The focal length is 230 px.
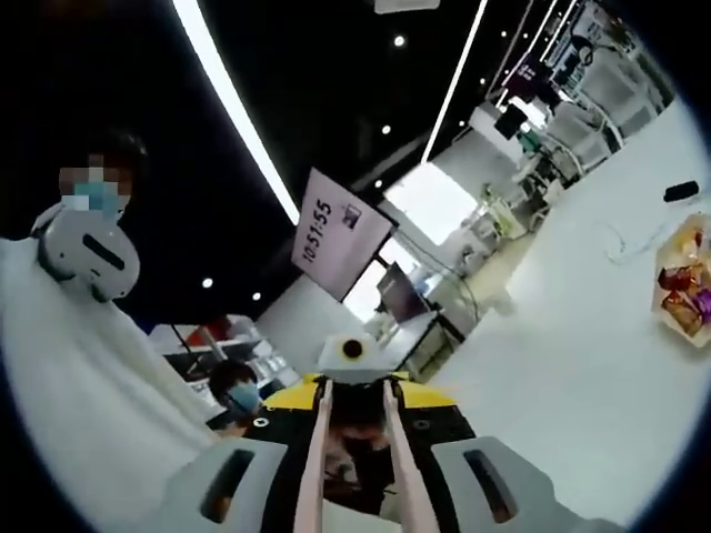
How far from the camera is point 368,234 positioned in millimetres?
779

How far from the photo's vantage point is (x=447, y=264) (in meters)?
4.68

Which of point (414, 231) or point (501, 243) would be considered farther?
point (414, 231)

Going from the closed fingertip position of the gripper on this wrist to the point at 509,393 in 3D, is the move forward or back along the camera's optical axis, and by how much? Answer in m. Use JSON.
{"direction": "forward", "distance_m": 0.188}

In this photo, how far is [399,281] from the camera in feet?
2.95

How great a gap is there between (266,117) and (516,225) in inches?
148.91

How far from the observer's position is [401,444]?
61 millimetres

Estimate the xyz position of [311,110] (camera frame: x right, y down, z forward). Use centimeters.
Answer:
(-56.4, -193.9, 223.4)

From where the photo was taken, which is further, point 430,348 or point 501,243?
point 501,243

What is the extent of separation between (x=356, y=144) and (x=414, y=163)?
7.838 ft

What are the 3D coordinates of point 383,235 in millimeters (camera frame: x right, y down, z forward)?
(78, -126, 745)

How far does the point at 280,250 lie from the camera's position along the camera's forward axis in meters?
3.92

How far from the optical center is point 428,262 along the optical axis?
4.70 m

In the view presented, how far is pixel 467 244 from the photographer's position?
4.63 m

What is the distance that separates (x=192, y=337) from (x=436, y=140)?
606.1 centimetres

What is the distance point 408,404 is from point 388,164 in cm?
466.4

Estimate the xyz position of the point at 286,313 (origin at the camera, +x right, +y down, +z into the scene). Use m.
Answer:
(-1.453, 0.764, 4.460)

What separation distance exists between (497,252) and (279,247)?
12.980ft

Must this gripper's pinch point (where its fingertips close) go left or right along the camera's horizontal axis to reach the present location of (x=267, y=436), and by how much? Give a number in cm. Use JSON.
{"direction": "left", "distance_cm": 4.1}

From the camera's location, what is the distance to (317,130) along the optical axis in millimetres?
2562

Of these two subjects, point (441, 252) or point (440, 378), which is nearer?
point (440, 378)

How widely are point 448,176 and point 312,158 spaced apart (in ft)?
11.46

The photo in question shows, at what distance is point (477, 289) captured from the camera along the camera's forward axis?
3402mm

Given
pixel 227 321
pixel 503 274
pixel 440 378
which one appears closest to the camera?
pixel 440 378

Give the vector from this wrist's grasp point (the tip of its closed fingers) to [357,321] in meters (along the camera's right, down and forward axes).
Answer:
(-0.055, 0.791, 4.115)

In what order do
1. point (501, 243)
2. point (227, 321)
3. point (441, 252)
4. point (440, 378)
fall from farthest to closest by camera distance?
1. point (441, 252)
2. point (501, 243)
3. point (227, 321)
4. point (440, 378)

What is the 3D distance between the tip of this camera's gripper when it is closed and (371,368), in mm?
124
